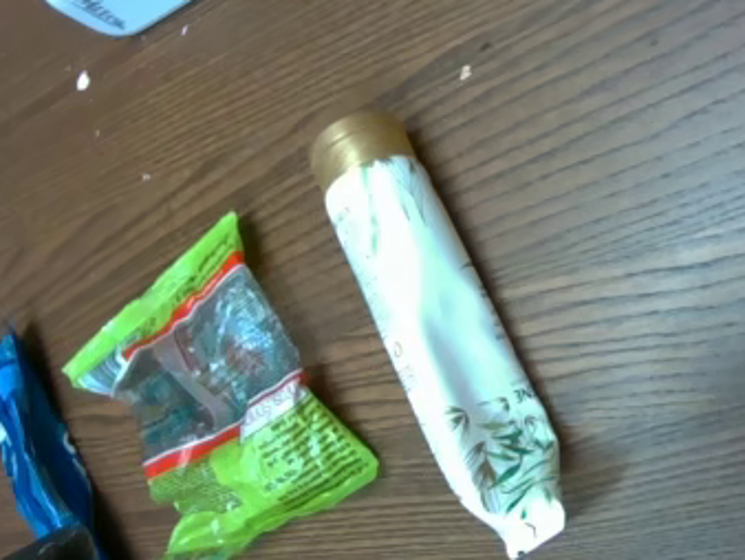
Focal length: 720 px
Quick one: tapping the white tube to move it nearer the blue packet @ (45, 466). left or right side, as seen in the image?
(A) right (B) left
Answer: A
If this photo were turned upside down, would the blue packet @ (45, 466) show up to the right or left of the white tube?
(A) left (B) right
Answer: B
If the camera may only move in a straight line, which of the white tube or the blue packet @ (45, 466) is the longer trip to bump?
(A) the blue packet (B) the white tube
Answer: A
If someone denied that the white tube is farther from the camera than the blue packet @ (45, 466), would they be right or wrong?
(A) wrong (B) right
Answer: B
